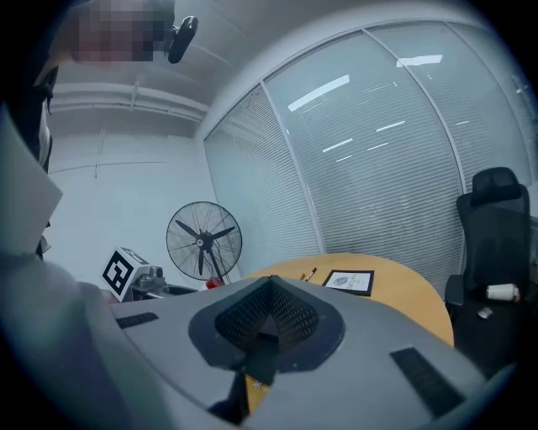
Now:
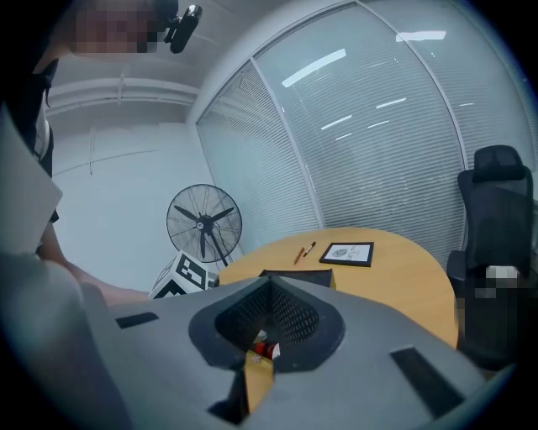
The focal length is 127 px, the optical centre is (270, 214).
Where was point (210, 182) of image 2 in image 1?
[213, 200]
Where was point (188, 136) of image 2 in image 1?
[195, 152]
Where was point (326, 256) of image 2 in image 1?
[327, 284]
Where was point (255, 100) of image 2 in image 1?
[262, 123]
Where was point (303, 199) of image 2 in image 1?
[305, 223]
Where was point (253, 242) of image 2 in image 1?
[252, 262]
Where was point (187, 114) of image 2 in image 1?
[196, 130]
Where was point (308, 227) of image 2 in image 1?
[308, 251]
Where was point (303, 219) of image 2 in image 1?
[304, 243]
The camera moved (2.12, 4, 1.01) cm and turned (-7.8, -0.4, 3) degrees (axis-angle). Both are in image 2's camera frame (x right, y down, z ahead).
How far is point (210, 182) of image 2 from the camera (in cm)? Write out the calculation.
In image 1: (213, 200)
Lens distortion: small
With the camera's turn undone = (213, 200) rotated by (7.8, 0.4, -3) degrees = (212, 185)
Shift in y = 185 - 182 = 3 px, too small to triangulate
Depth by eye: about 145.5 cm
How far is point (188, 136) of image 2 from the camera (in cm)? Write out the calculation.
In image 1: (195, 152)
Lens distortion: too large to triangulate
Depth by eye: about 146.0 cm
